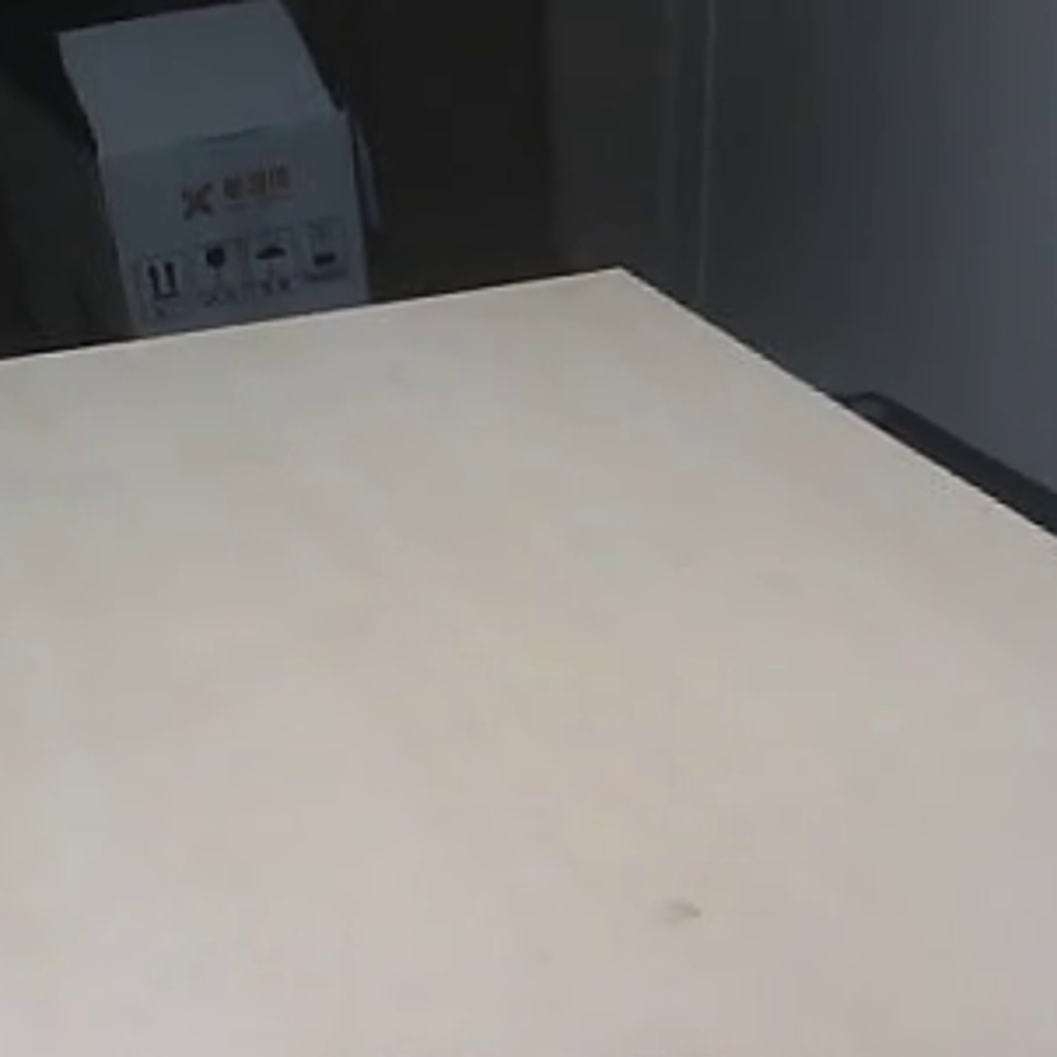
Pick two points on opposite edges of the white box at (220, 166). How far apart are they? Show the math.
Actual size ~ 20.7 cm
Opposite edges: (104, 189), (351, 142)
Size in pixels = sqrt((351 - 104)**2 + (189 - 142)**2) = 251 px
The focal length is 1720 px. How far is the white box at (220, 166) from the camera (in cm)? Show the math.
Depth = focal length * actual size / size in pixels = 1720 * 20.7 / 251 = 141.8 cm
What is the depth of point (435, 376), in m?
0.642
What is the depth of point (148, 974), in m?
0.359
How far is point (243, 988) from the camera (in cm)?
35.6
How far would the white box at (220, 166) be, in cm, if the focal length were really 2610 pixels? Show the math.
Depth = focal length * actual size / size in pixels = 2610 * 20.7 / 251 = 215.2 cm
